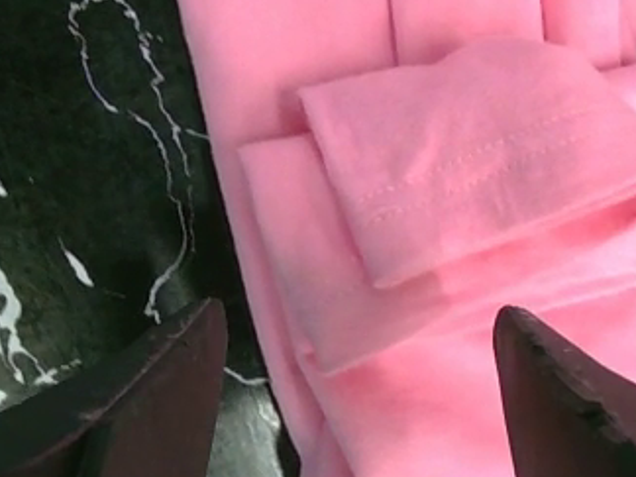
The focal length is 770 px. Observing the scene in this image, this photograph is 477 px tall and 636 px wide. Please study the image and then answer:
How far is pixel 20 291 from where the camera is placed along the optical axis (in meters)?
0.20

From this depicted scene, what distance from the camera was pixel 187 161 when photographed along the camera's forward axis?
20.5cm

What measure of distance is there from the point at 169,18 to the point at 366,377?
10.6cm

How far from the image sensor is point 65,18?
0.20 meters

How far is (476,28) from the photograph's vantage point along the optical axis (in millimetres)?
206

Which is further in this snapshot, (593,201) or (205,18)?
(205,18)

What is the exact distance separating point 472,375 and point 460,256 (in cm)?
4.7

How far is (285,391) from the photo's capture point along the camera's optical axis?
0.657ft

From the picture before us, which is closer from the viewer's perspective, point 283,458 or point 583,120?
point 583,120

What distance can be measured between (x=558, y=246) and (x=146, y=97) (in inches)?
4.36

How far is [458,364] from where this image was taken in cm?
19.7

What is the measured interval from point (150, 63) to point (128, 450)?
0.13 metres

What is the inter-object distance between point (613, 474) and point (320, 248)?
0.10 metres

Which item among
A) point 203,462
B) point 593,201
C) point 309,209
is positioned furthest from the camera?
point 309,209

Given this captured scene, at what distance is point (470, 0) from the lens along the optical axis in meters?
0.20

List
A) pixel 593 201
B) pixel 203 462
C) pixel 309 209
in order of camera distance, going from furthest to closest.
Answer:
pixel 309 209, pixel 593 201, pixel 203 462

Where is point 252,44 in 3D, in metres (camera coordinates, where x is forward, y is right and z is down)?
(0.197, -0.017, -0.050)

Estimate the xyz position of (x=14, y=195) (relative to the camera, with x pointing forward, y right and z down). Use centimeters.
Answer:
(19.5, -7.5, -1.1)

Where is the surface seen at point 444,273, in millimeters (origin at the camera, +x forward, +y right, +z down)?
(176, 29, 8)

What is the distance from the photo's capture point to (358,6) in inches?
8.02

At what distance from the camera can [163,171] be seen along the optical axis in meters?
0.20

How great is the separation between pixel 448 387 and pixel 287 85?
0.09 metres

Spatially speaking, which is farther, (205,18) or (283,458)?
(283,458)
